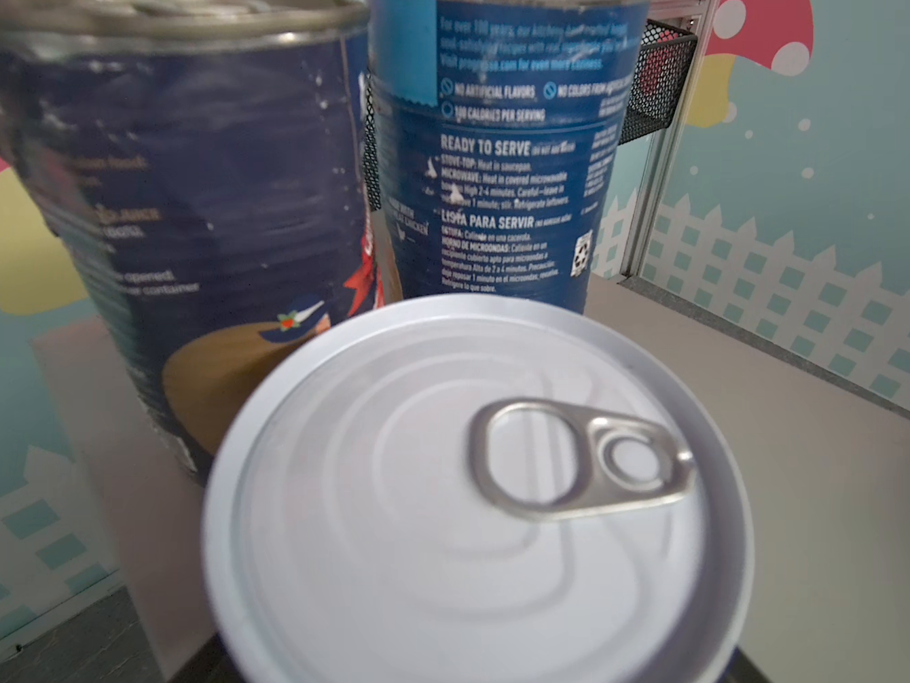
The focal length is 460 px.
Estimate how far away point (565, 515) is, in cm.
7.0
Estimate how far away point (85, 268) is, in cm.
9.3
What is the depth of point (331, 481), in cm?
7.0
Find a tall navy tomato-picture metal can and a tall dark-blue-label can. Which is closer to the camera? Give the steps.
Tall navy tomato-picture metal can: pixel (502, 49), depth ≈ 10.9 cm
Tall dark-blue-label can: pixel (168, 109), depth ≈ 7.2 cm
Compare the depths: 7.2 < 10.9
Closer to the camera: tall dark-blue-label can
